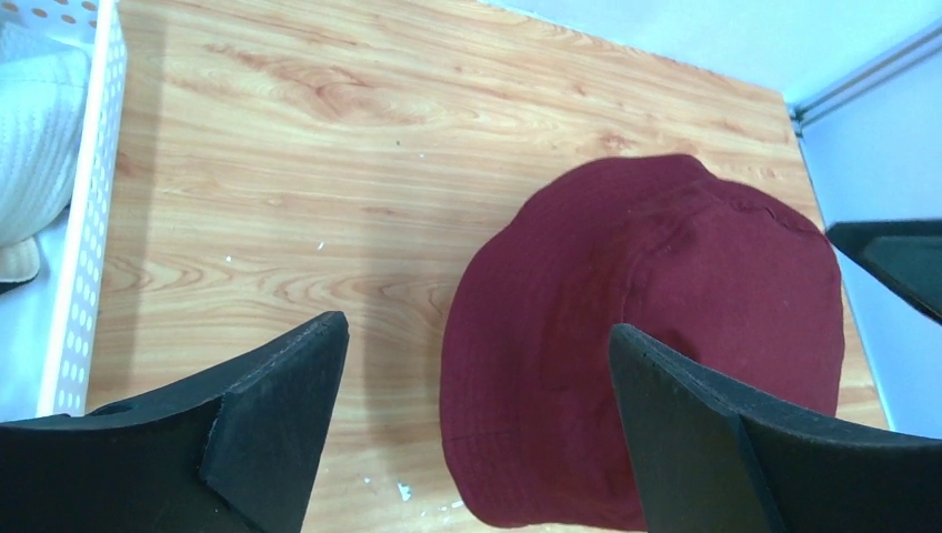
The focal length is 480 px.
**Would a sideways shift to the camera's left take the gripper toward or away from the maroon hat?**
away from

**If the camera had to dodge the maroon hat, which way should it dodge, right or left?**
left

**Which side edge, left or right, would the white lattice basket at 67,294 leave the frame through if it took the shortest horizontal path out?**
left

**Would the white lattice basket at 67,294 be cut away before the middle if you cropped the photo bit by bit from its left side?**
yes

